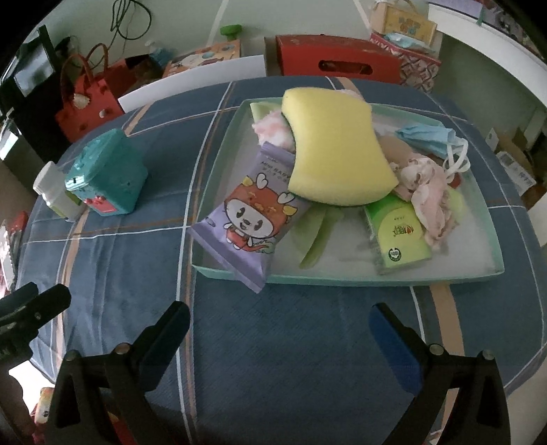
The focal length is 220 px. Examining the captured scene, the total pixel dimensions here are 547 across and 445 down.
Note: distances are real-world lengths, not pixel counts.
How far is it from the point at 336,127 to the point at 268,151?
55 millimetres

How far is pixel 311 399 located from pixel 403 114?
0.342 metres

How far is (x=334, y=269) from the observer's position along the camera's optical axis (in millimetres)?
164

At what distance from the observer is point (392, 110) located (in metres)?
0.235

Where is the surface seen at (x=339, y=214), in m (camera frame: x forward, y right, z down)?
(0.184, 0.058, -0.008)

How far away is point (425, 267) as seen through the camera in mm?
154

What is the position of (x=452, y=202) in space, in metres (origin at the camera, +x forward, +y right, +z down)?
(0.158, 0.175, -0.025)

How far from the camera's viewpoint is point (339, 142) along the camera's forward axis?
13.2 cm

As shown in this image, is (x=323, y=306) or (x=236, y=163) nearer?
(x=323, y=306)

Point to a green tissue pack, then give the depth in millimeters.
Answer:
(399, 235), 148 millimeters

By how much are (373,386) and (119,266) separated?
0.856 ft

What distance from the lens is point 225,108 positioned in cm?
31.4

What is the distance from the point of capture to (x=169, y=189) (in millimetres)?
229

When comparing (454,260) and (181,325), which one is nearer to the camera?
(181,325)

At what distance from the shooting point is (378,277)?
0.513 ft

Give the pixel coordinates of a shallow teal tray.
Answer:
[343, 278]

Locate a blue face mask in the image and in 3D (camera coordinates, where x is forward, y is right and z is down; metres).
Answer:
(427,137), at (0.185, 0.174, -0.102)

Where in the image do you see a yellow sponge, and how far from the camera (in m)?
(335, 147), 0.131 m

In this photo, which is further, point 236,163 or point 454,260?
point 236,163

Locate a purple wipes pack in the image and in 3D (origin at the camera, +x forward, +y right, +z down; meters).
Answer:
[246,221], at (0.133, -0.017, -0.001)

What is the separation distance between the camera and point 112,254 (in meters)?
0.192

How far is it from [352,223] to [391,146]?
12.2 centimetres
